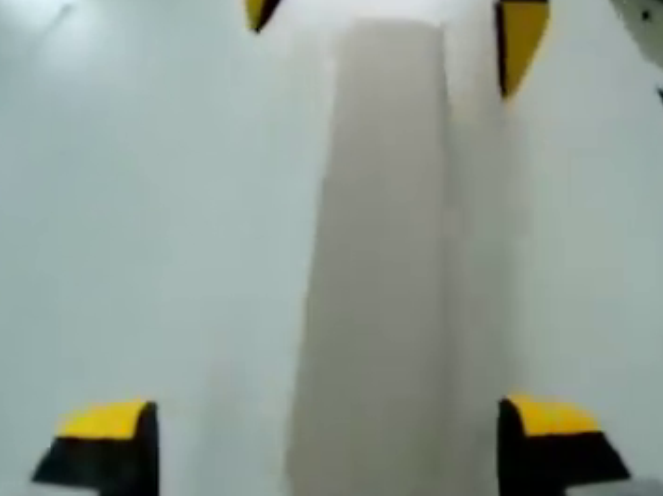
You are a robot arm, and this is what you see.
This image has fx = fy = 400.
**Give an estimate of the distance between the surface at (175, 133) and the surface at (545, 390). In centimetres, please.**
~23.6 cm

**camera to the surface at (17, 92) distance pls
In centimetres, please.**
~25.5 cm

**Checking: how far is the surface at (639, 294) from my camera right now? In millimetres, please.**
~155 mm

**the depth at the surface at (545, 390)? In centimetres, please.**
~14.5 cm

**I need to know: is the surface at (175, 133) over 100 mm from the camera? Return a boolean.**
true

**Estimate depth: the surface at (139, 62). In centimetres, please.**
~24.1 cm

